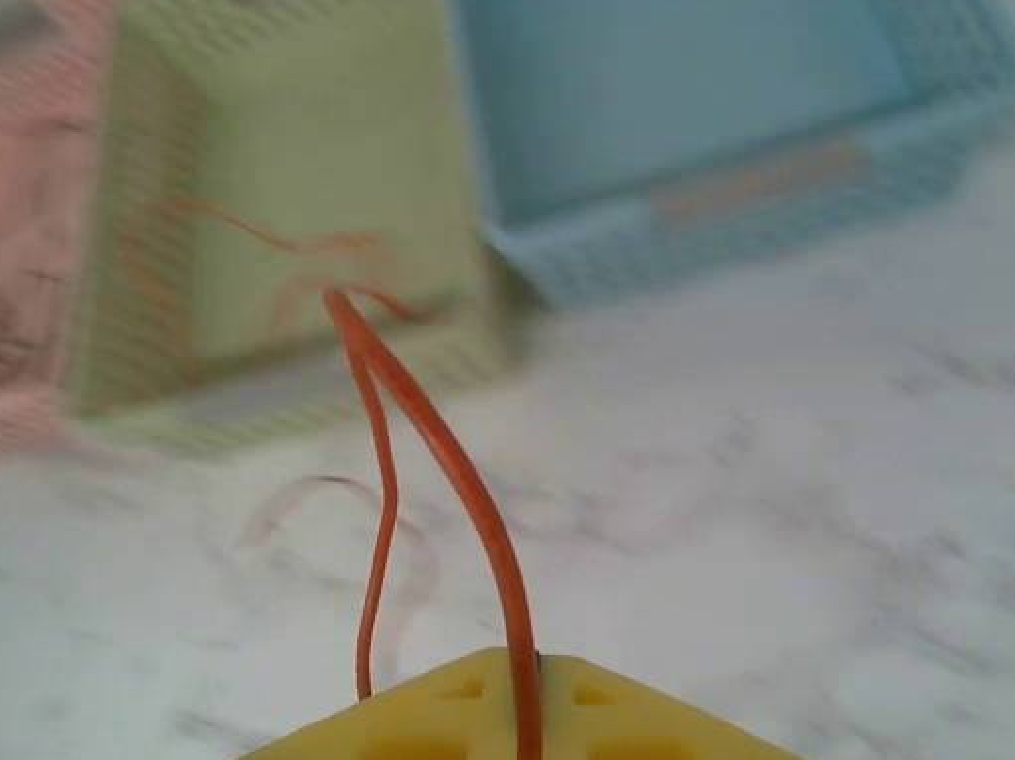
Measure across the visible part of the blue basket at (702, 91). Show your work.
Physical size ≈ 21.1 cm
Edges: (469, 117), (1013, 31)
Size in the image = √((1013 − 469)² + (117 − 31)²) = 551 px
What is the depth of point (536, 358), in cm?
38.6
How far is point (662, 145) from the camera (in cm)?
40.3
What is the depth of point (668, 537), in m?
0.34
